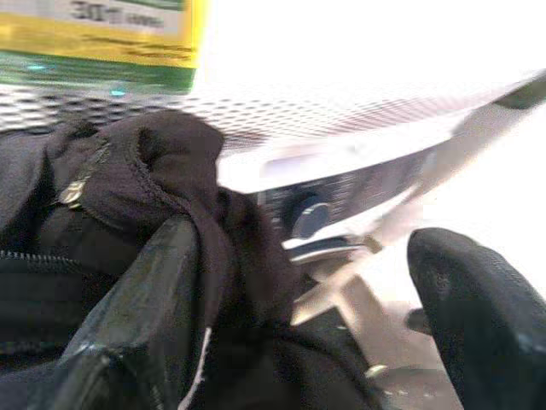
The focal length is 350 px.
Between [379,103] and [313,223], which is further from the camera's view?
[313,223]

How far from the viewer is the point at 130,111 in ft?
0.490

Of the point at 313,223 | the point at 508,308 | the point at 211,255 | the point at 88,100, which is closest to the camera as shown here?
the point at 508,308

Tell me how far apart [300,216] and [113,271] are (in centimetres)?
25.5

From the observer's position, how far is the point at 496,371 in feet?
0.206

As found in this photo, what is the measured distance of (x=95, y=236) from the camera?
94mm

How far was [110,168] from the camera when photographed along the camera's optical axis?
9.5cm

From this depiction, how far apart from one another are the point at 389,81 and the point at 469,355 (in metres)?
0.200

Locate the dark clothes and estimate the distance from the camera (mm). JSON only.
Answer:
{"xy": [153, 187], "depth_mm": 92}

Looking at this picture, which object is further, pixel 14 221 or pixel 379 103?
pixel 379 103

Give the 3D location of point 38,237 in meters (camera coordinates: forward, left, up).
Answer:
(0.096, 0.066, -0.010)

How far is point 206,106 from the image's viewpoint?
0.570ft

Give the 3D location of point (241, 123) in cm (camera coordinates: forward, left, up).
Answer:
(20.6, 2.1, 4.7)

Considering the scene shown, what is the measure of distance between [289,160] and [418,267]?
208mm

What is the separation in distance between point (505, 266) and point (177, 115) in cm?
9.3

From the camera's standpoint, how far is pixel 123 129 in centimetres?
9.8

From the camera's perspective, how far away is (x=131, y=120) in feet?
0.329

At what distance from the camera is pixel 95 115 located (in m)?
0.145
